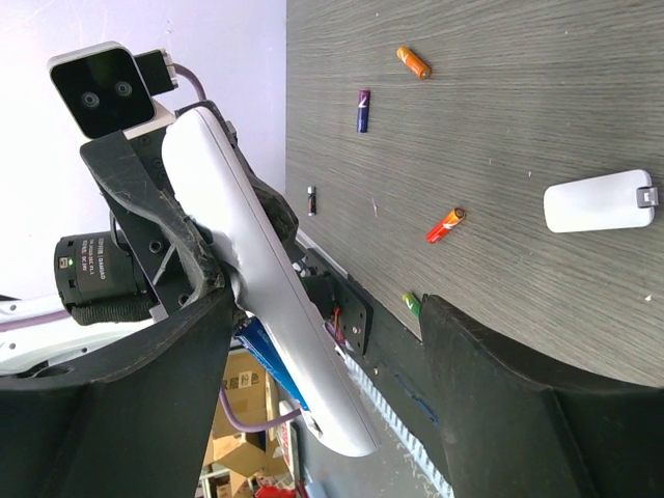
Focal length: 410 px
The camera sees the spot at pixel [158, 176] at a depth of 21 cm.
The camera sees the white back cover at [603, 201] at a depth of 20 cm.
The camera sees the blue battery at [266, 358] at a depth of 15 cm.
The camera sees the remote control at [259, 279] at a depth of 13 cm.
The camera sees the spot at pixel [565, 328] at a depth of 24 cm.
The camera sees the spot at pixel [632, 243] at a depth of 20 cm.
